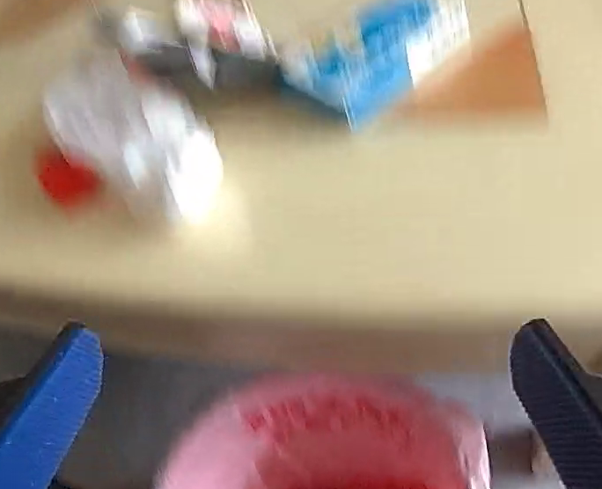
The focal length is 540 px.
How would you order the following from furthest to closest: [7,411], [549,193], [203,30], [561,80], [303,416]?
[303,416]
[203,30]
[561,80]
[549,193]
[7,411]

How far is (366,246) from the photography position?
0.254m

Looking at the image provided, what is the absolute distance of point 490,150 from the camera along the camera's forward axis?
26.6 cm

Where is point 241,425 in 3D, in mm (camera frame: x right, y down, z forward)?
(-51, 159, 454)

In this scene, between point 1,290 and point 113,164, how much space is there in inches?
4.76

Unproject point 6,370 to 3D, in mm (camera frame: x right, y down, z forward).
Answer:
(-533, 244, 868)

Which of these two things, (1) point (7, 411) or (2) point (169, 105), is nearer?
(1) point (7, 411)

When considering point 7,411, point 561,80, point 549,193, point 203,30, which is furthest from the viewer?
point 203,30

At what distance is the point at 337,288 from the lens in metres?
0.246

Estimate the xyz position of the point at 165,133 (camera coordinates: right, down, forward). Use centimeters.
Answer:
(-7.3, -5.9, 28.2)

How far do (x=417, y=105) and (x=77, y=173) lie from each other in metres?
0.207

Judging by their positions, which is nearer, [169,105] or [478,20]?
[169,105]

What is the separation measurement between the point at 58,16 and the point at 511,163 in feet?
1.700

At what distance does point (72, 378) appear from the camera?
0.334 feet

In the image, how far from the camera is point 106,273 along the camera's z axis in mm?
287

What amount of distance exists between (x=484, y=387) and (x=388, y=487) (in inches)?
7.06

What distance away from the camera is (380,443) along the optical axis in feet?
1.645

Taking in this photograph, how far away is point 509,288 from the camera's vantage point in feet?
0.729

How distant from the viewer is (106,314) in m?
0.286

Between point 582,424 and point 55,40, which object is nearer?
point 582,424

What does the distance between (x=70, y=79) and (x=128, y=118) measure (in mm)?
58

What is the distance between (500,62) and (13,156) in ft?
1.191

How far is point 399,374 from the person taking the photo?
27.8 centimetres
